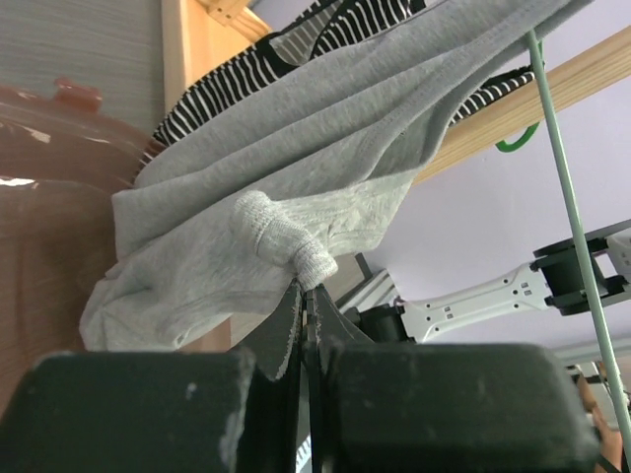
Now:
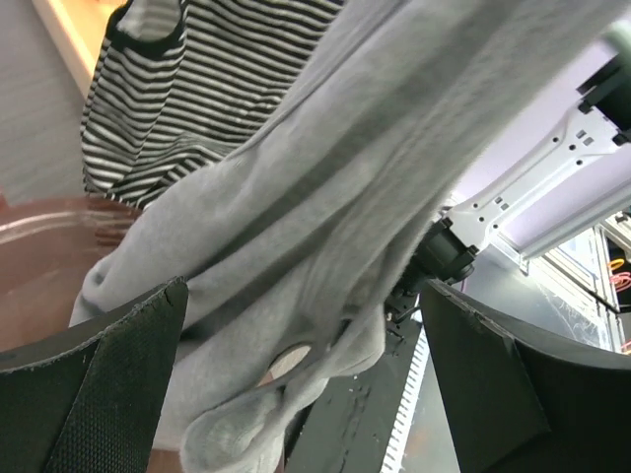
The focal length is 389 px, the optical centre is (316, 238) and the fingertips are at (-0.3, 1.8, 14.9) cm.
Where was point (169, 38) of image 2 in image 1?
[292, 67]
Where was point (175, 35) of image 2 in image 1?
[296, 68]
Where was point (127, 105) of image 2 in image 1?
[235, 93]
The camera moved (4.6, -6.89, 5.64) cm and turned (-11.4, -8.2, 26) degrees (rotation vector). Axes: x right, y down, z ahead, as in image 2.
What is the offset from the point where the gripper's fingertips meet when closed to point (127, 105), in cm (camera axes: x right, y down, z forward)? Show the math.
Match in image 1: (235, 93)
Lens distortion: small
Without the rotation = (235, 93) rotated by (11.4, 8.2, -26) degrees = (210, 48)
Disparity in x = 210 - 127 = 83 px
Pixels from centre = 210 - 316 = -106 px
Depth = (focal length × move right - pixels from centre × move ahead) / disparity = (389 × 4.6 - (-106) × 5.64) / 83 = (1789.4 - (-597.84)) / 83 = 2387.24 / 83 = 28.8 cm
Right of the camera ≈ -14.2 cm
Down from the camera ≈ -10.0 cm
Offset = (right, down, depth) - fingertips = (-14.2, -10.0, 28.8) - (-0.3, 1.8, 14.9) = (-13.9, -11.8, 13.9) cm
Between the fingers? no
